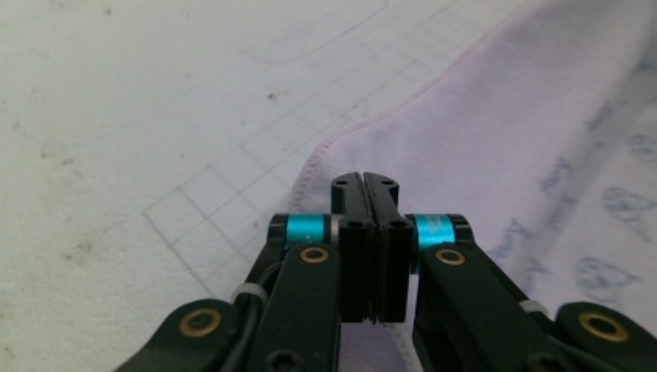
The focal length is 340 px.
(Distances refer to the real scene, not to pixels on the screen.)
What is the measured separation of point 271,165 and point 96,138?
97mm

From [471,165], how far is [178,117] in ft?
0.541

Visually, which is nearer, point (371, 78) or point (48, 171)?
point (48, 171)

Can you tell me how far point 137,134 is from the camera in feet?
0.607

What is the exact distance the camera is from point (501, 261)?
0.507 feet

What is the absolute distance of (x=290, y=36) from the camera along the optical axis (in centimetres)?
24.4

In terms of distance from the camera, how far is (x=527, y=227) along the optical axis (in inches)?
6.63

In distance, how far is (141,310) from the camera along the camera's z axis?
0.441 ft

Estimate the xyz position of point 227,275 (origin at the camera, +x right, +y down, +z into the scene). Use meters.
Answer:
(-0.044, 0.038, 0.145)

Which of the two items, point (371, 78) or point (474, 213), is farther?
point (371, 78)

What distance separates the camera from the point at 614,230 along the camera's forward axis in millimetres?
171

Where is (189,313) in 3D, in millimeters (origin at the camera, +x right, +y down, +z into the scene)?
(-24, 22, 58)

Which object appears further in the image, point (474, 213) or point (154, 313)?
point (474, 213)

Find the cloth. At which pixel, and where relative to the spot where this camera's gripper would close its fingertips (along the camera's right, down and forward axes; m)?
[502, 140], offset (0.088, -0.033, 0.073)

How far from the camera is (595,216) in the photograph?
0.576ft

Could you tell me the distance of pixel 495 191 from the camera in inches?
6.87

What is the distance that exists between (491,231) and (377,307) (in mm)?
103

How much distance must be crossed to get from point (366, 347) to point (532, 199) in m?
0.119
